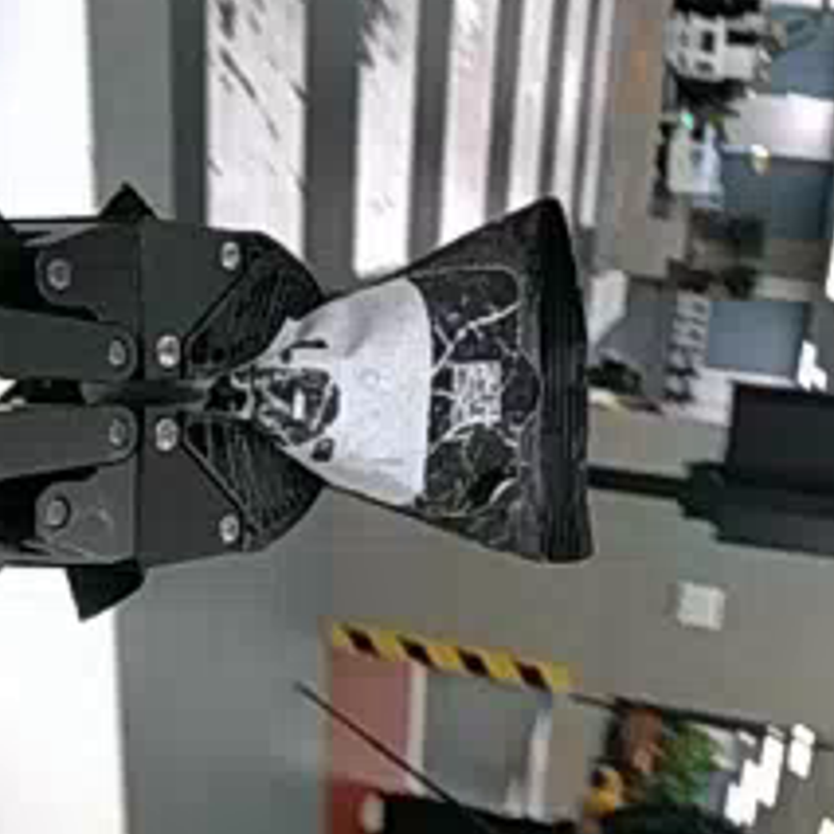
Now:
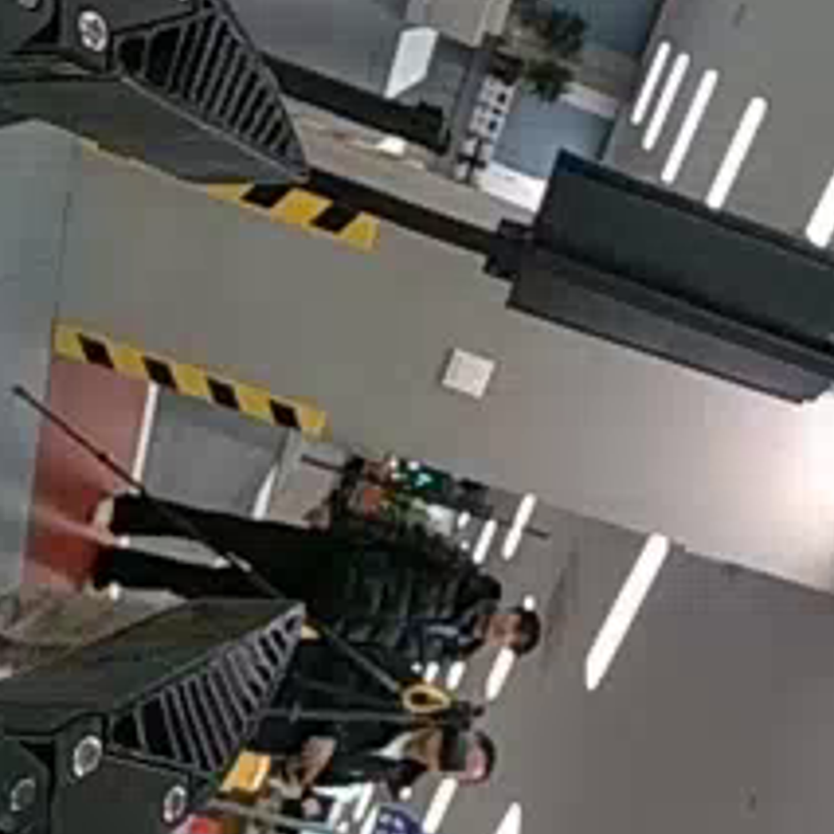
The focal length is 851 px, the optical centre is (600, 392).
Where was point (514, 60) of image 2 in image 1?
[704, 273]
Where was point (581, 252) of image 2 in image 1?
[777, 478]
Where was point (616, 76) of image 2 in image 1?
[803, 260]
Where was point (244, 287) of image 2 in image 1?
[478, 559]
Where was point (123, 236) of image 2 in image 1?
[372, 533]
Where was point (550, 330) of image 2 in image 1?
[767, 557]
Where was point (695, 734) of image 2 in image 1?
out of view
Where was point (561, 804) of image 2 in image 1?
out of view
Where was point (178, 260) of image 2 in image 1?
[419, 545]
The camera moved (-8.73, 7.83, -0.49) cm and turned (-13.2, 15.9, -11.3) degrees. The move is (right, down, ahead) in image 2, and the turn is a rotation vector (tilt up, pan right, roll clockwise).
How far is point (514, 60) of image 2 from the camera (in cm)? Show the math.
Match in image 1: (704, 273)
Lens distortion: small
Corrected for the turn = (704, 273) rotated by (13.2, -15.9, 11.3) degrees = (509, 63)
Parallax in x = 509 - 514 = -5 px, too small to triangulate
Depth by eye ≈ 1361.7 cm
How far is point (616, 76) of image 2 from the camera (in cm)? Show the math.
Match in image 1: (803, 260)
Lens distortion: small
Corrected for the turn = (803, 260) rotated by (13.2, -15.9, 11.3) degrees = (611, 77)
Parallax in x = 611 - 616 = -5 px, too small to triangulate
Depth by eye ≈ 1365.5 cm
